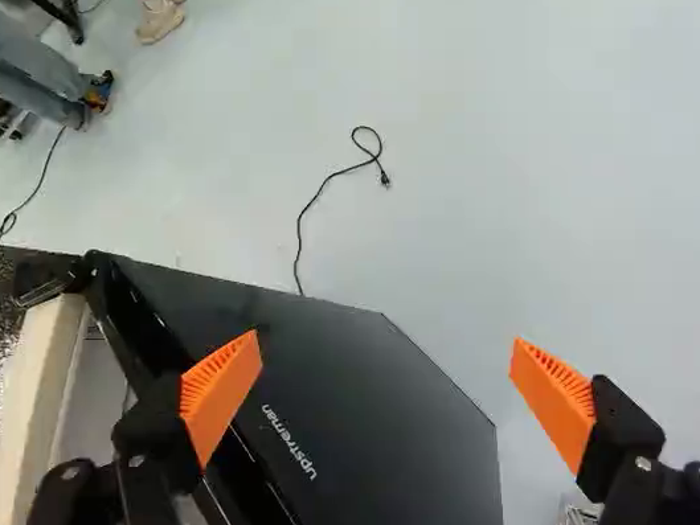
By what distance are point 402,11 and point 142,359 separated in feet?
5.108

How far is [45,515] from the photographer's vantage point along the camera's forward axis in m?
0.093

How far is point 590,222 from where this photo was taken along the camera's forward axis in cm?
84.7

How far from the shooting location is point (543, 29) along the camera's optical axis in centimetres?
104.4

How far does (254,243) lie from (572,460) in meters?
1.308

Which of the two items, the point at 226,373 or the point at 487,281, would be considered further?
the point at 487,281

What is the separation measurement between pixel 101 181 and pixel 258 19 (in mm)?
1163

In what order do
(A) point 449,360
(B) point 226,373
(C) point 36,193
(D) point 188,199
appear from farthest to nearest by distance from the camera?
(C) point 36,193 > (D) point 188,199 > (A) point 449,360 > (B) point 226,373

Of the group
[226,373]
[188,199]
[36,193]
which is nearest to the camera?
[226,373]

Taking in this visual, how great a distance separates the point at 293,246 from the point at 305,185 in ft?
0.819

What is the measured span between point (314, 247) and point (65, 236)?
1.513m

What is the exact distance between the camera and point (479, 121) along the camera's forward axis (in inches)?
41.67

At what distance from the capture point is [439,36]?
120.2 centimetres

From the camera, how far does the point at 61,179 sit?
1.985 metres

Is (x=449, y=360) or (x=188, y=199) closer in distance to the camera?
(x=449, y=360)

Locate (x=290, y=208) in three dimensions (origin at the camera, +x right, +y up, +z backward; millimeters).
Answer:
(-229, 212, -1297)

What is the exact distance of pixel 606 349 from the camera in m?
0.763

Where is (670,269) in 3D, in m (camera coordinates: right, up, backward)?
(0.858, -0.016, -0.743)

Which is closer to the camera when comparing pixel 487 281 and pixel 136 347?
pixel 136 347

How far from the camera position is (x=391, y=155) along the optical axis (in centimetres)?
116.7

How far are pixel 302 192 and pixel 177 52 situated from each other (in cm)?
123.9

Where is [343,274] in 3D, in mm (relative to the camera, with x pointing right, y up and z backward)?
(-20, -44, -1137)

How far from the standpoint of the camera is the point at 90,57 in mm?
2201
